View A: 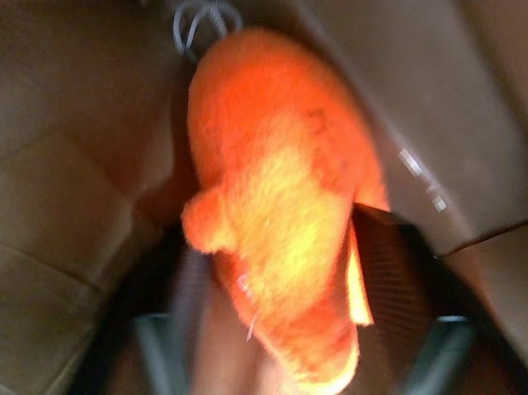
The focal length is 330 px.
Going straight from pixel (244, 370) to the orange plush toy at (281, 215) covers 52 millimetres.
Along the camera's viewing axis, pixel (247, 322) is 83 millimetres out.
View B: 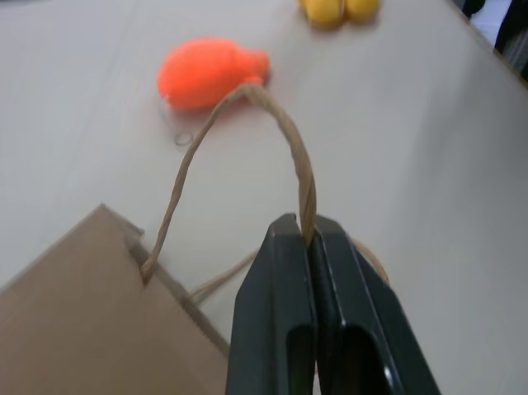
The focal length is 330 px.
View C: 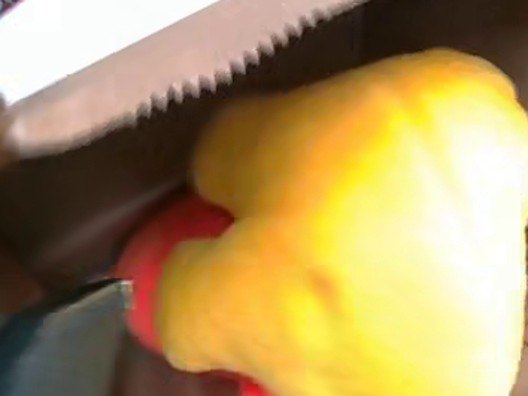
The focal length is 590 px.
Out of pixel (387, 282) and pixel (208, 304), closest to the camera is pixel (387, 282).
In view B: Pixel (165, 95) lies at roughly 290 millimetres from the camera.
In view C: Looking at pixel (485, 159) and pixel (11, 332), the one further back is pixel (485, 159).
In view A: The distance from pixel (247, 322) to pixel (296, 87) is 64 millimetres.
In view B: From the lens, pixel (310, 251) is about 76 millimetres away.
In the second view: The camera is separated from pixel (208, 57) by 286 millimetres.
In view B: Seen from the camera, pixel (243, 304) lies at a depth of 65 millimetres.
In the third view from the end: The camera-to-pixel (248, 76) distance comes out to 88 millimetres.
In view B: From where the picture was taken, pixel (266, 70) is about 323 millimetres away.
